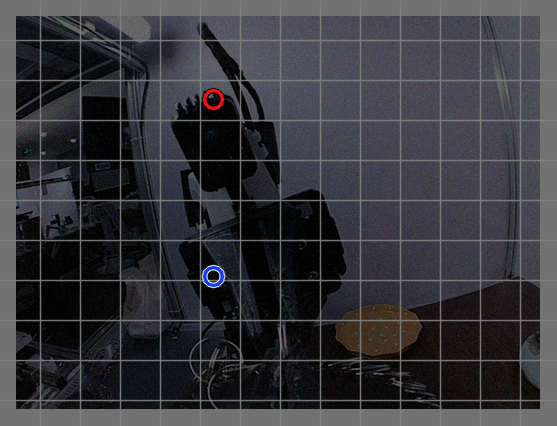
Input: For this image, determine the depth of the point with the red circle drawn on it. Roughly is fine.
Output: About 13 centimeters
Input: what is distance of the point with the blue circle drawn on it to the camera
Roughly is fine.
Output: About 17 centimeters
